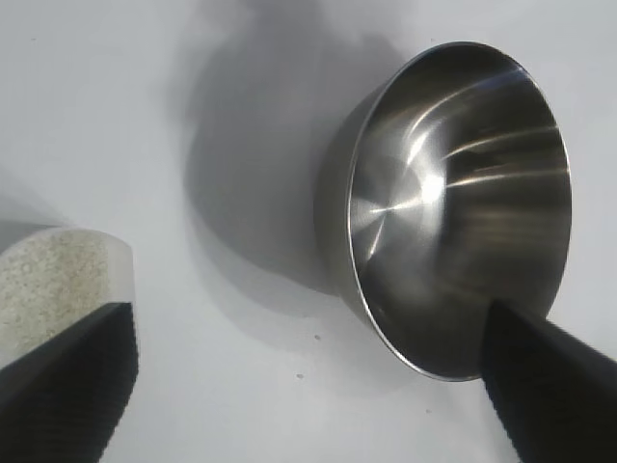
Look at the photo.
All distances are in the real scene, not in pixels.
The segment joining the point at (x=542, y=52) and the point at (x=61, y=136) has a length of 44.3 centimeters.
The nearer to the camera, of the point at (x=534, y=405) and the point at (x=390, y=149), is the point at (x=534, y=405).
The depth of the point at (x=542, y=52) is 49.8 centimeters.
